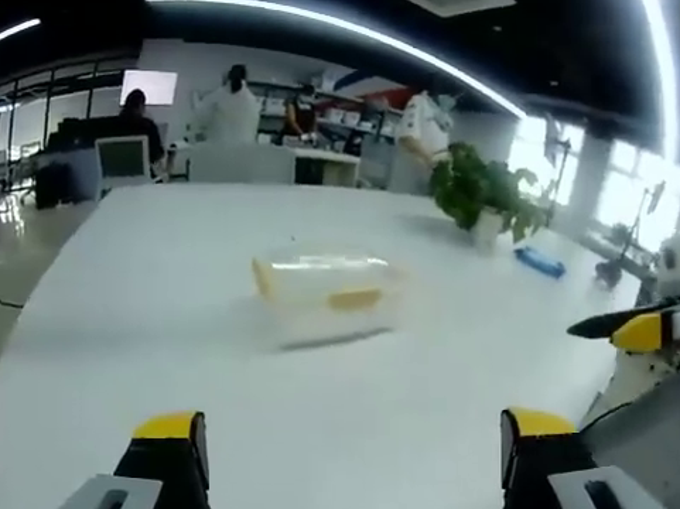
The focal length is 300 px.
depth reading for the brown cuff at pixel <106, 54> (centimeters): not in this picture
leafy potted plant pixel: <484, 190>
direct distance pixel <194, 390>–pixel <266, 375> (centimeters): 7.5
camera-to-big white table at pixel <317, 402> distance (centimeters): 25.4
